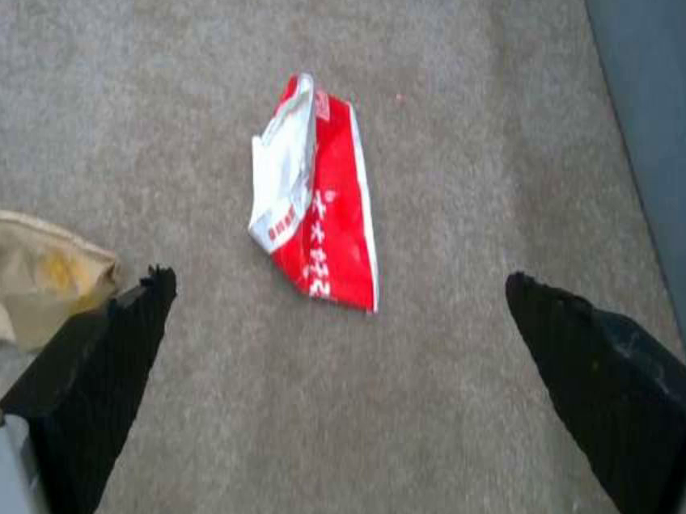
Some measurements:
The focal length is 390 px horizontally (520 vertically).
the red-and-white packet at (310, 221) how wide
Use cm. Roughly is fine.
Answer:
Somewhere near 9 cm.
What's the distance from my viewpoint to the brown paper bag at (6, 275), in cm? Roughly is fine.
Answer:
It's about 22 cm away.
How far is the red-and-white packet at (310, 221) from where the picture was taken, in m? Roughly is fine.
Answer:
Roughly 0.29 m from the viewpoint.
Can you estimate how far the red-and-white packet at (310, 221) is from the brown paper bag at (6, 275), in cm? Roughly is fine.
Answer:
~19 cm
